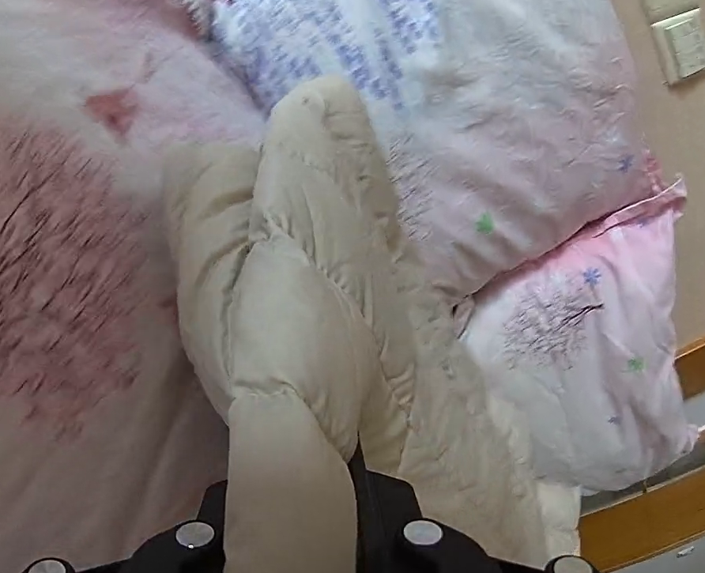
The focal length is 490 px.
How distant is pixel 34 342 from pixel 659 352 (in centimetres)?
64.4

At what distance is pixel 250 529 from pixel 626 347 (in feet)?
1.925

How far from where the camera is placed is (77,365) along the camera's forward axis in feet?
0.443

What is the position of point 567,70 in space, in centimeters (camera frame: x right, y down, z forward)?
(20.7, -20.6, 40.0)

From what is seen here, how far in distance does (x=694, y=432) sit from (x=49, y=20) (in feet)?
3.431

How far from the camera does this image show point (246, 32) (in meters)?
0.341

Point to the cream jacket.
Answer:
(307,311)

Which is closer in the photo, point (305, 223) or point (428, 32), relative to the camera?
point (305, 223)

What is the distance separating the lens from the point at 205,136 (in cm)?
28.7

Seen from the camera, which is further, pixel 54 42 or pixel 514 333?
pixel 514 333

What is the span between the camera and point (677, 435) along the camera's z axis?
2.022 feet

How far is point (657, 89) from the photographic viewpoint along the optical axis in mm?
484

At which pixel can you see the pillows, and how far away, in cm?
[473,65], 38.4 cm

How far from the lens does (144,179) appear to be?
20.8 cm

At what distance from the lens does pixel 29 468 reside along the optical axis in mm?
105

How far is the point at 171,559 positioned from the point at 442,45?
1.330 ft

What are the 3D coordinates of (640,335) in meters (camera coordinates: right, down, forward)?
(0.360, 0.054, 0.529)

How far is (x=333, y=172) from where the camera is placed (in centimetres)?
18.0

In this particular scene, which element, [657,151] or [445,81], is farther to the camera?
[657,151]
